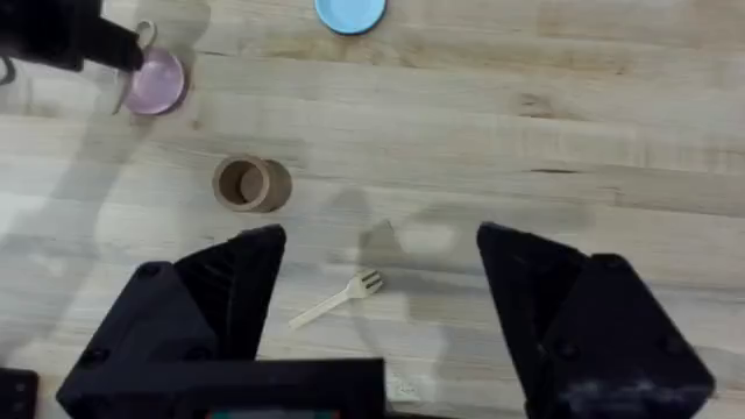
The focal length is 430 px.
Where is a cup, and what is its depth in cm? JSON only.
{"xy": [247, 183], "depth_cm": 46.3}
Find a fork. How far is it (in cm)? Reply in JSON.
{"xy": [336, 299], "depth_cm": 46.7}
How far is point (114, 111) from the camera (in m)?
0.490
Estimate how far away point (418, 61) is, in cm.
47.9
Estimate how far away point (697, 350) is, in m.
0.450
